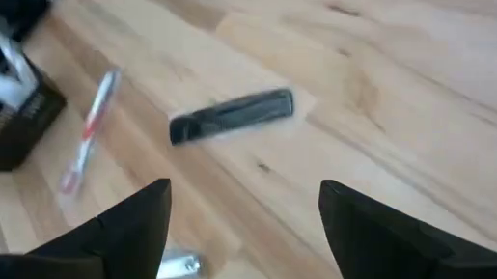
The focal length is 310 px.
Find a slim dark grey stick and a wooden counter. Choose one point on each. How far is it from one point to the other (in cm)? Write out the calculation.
Slim dark grey stick: at (232, 117), depth ≈ 29.6 cm
Wooden counter: at (409, 89), depth ≈ 23.3 cm
Gap across the image ≈ 13.1 cm
Depth gap = 29.6 - 23.3 = 6.3 cm
Straight-line distance = √(gap across the image² + depth gap²) = √(13.1² + 6.3²) = 14.5 cm
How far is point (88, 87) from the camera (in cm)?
41.9
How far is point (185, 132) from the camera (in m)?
0.316
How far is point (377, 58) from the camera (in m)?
0.251
